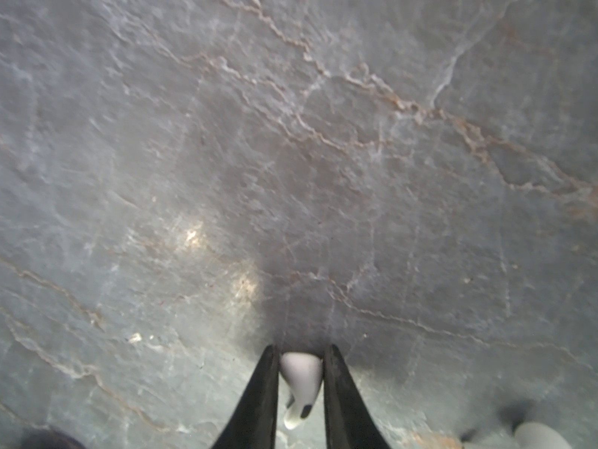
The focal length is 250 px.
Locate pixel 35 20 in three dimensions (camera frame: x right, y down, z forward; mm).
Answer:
(-88, -64, 82)

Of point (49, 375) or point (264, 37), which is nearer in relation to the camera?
point (264, 37)

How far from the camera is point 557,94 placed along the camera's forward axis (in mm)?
72

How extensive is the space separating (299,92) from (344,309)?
0.07 m

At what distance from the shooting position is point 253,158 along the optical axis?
0.08 meters

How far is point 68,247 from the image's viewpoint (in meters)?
0.10

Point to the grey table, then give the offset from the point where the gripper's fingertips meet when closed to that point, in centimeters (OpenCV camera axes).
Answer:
[287,156], offset (-0.3, -6.9, -1.3)

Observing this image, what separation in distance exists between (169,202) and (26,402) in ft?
0.39

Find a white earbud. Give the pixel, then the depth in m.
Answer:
(300, 374), 0.090 m

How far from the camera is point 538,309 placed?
86 millimetres

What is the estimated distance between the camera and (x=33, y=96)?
88 mm

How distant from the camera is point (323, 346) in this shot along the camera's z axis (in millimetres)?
97

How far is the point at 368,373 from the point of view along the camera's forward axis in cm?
9.8

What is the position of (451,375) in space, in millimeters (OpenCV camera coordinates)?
(56, 52, 95)

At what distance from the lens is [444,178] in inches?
3.14

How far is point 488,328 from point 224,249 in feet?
0.32

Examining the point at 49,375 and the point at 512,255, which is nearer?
the point at 512,255

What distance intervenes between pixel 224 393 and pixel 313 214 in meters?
0.08
